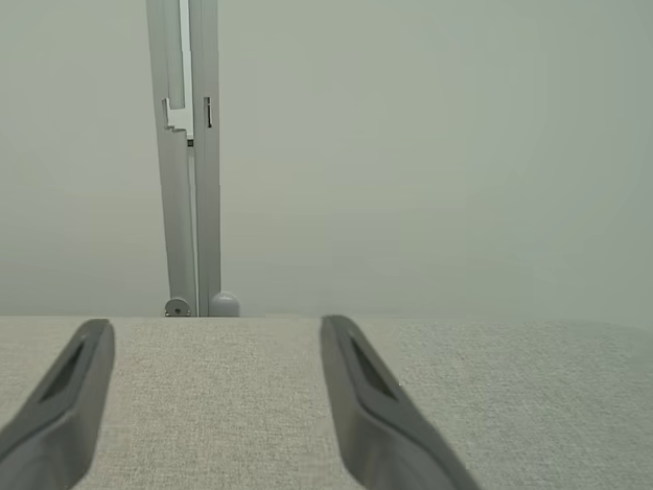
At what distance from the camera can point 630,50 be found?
672mm

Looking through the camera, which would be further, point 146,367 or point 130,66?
point 130,66

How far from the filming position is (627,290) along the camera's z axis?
793 mm

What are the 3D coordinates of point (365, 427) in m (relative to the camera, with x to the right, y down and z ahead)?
(0.006, 0.029, 0.084)

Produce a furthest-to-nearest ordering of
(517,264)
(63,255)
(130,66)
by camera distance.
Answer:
(517,264), (63,255), (130,66)

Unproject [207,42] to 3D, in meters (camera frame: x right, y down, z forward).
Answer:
(-0.136, -0.234, 0.599)

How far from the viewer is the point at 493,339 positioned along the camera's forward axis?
1.402ft

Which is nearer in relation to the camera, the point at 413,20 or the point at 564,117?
the point at 413,20

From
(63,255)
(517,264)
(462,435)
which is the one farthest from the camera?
(517,264)

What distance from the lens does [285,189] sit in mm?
674

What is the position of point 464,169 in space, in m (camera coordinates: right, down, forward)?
(0.162, -0.090, 0.697)

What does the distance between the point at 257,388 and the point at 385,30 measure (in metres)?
0.459

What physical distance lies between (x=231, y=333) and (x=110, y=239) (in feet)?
1.132

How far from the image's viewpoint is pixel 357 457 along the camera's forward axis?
0.285 feet

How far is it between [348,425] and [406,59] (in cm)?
60.6

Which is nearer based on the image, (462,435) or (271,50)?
(462,435)

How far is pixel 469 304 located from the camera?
0.770m

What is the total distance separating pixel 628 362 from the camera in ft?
1.375

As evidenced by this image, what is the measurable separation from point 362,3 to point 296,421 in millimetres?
485

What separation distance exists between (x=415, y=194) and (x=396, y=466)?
25.15 inches

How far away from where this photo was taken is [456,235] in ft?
2.390

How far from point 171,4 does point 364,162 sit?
0.292m

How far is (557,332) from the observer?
457 millimetres
